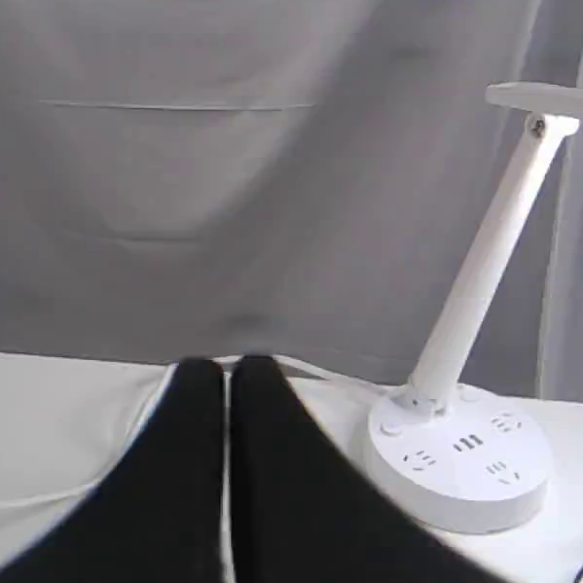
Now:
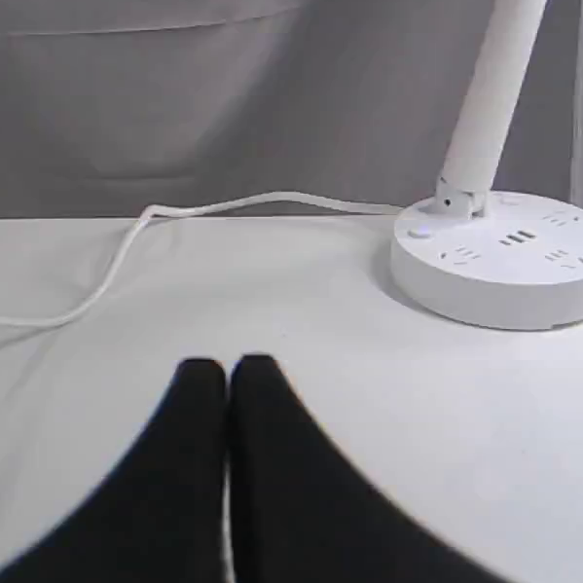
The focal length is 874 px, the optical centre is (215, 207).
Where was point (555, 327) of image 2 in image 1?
[488, 532]
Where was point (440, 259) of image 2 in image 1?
[402, 462]
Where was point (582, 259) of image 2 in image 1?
[517, 474]
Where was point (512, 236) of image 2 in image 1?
[464, 440]
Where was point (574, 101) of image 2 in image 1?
[557, 212]
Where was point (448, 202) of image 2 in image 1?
[415, 402]
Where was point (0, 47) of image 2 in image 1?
[33, 112]
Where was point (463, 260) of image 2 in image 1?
[421, 466]
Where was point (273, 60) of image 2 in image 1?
[283, 148]
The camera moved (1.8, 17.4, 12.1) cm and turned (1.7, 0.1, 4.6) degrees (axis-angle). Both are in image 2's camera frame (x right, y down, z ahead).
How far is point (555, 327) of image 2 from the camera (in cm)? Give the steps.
Same point in image 1: (488, 532)
Lens distortion: small
With the camera's turn undone = (488, 532) rotated by (-1.7, -0.1, -4.6) degrees = (516, 538)
Shift in y = 538 - 327 = 211 px
Pixels from centre = 538 - 207 = 331 px
Depth = (focal length · move down - pixels from centre · move ahead) / shift = (874 · 17.4 - 331 · 12.1) / 211 = (15207.6 - 4005.1) / 211 = 11202.5 / 211 = 53.1 cm
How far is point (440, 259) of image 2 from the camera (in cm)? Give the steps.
Same point in image 1: (402, 462)
Lens distortion: small
With the camera's turn undone = (402, 462) rotated by (-1.7, -0.1, -4.6) degrees = (423, 474)
Shift in y = 474 - 259 = 215 px
Pixels from centre = 474 - 207 = 267 px
Depth = (focal length · move down - pixels from centre · move ahead) / shift = (874 · 17.4 - 267 · 12.1) / 215 = (15207.6 - 3230.7) / 215 = 11976.9 / 215 = 55.7 cm
